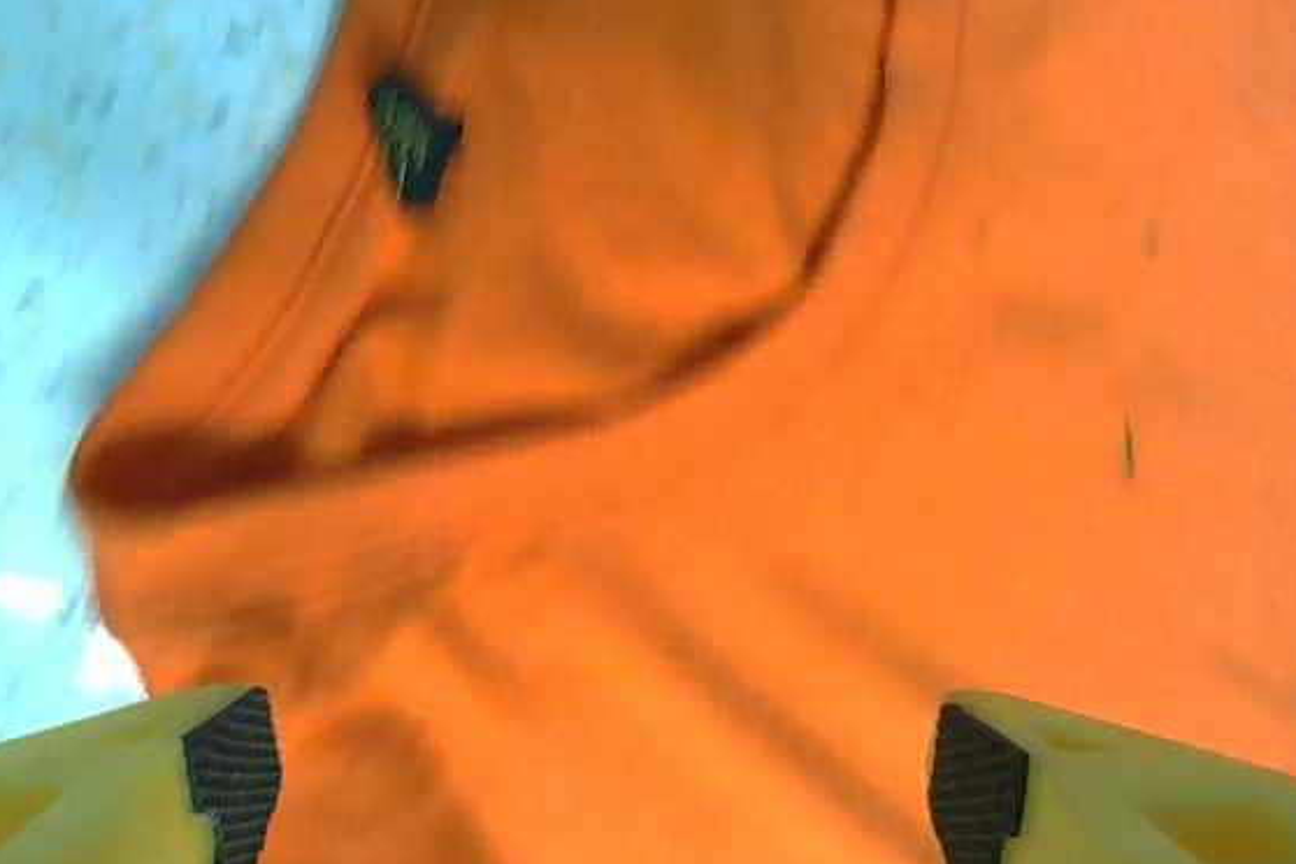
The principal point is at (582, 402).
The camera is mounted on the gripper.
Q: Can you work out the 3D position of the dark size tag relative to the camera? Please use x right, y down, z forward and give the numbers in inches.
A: (-1.1, -1.7, 5.6)
